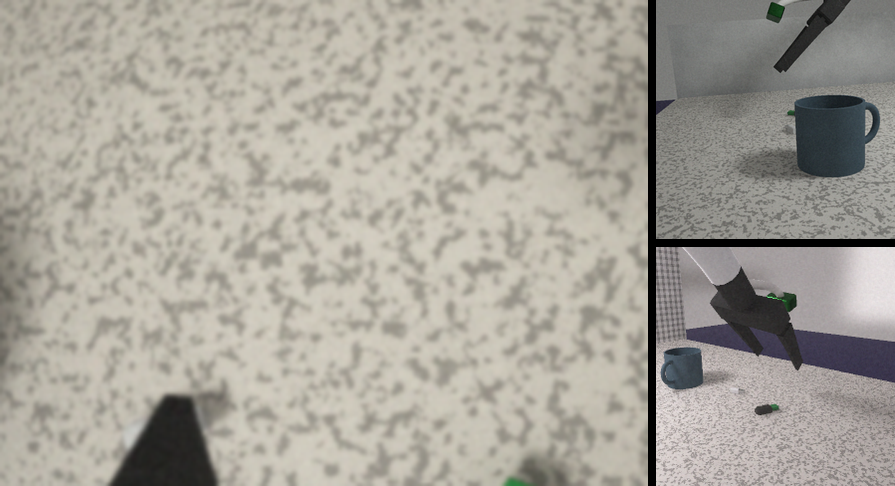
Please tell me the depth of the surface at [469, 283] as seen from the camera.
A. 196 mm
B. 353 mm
A
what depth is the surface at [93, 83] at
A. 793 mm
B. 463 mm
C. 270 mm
C
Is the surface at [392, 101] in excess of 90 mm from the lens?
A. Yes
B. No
A
